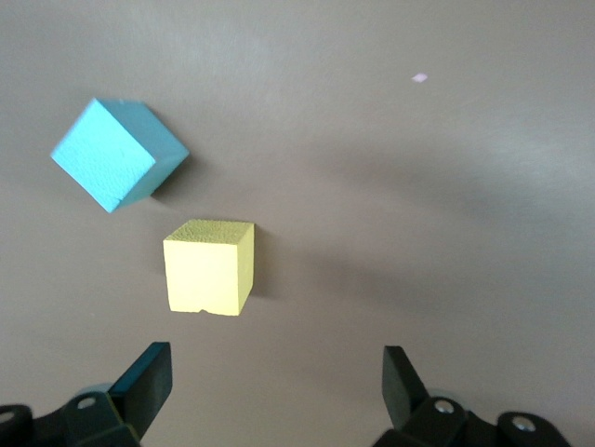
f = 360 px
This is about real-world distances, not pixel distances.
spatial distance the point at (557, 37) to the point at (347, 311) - 0.278m
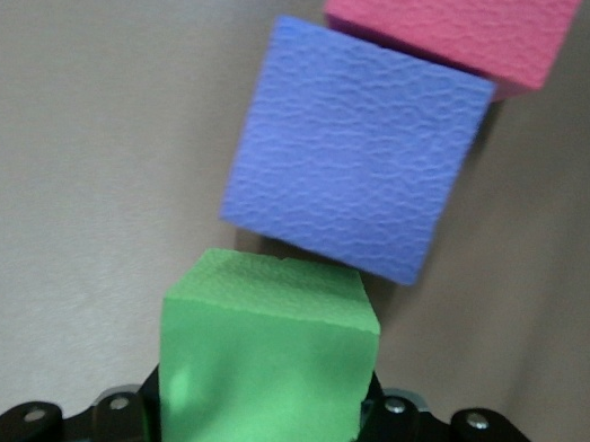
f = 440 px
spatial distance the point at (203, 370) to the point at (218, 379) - 0.005m
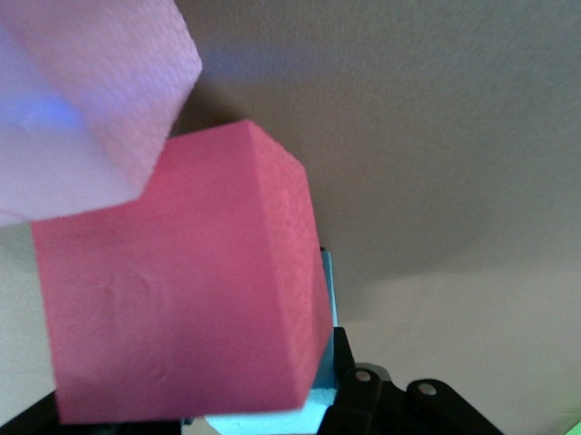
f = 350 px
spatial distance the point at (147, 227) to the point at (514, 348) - 0.269m
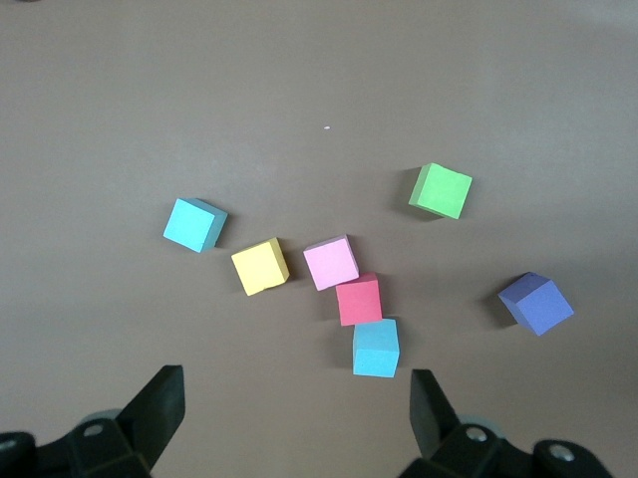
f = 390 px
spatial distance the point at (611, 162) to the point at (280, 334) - 0.566m
